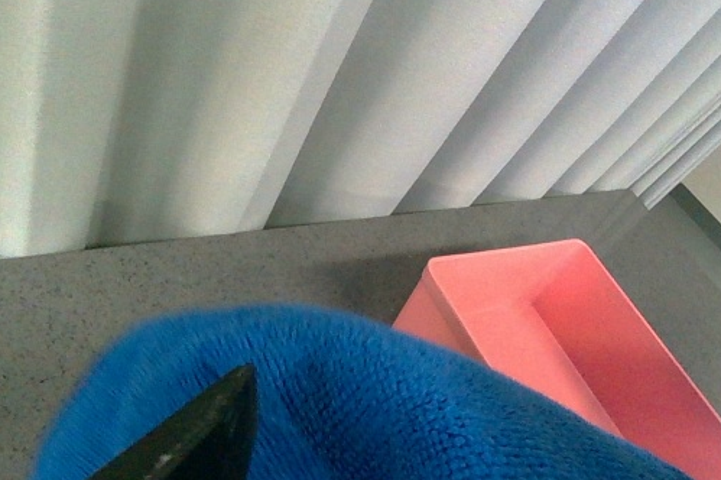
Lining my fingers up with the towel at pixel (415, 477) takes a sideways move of 1.3 cm to the left.
